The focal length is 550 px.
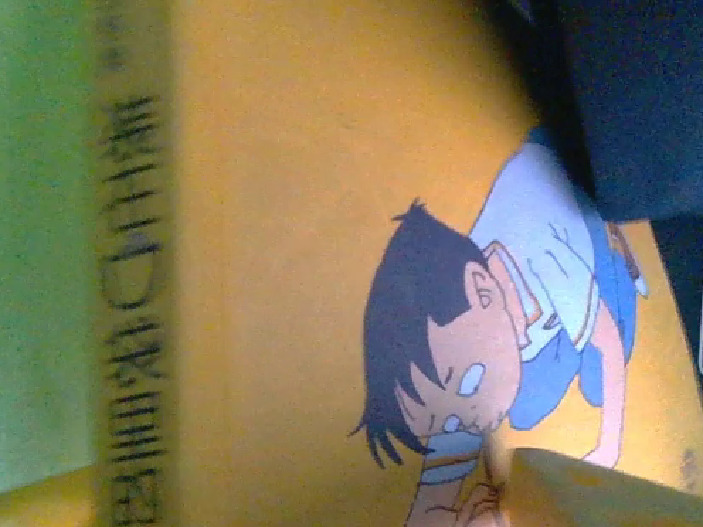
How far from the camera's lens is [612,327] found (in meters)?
0.116

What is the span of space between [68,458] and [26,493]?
25mm

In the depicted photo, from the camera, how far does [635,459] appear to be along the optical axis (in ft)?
0.387

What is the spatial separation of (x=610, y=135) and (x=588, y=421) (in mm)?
54

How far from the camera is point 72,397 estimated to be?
91mm

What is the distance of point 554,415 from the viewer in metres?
0.100

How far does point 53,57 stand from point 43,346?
1.67 inches

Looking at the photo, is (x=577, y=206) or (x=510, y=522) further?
(x=577, y=206)

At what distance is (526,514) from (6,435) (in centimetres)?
7.8

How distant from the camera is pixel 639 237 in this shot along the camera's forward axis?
0.129 m

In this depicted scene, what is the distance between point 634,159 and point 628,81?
1.7cm

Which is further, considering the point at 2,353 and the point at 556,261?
the point at 556,261

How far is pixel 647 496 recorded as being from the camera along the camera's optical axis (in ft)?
0.233

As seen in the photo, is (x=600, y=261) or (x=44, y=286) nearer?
(x=44, y=286)

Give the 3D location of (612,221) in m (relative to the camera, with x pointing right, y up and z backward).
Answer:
(0.055, 0.009, -0.117)

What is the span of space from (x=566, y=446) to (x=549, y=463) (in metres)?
0.024

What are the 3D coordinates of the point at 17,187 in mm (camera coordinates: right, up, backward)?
(-45, 10, -74)

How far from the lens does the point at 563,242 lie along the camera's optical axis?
4.20 inches

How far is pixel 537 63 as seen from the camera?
109mm

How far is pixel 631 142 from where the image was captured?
3.92 inches

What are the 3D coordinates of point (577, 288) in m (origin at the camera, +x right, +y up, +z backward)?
(0.044, -0.005, -0.108)
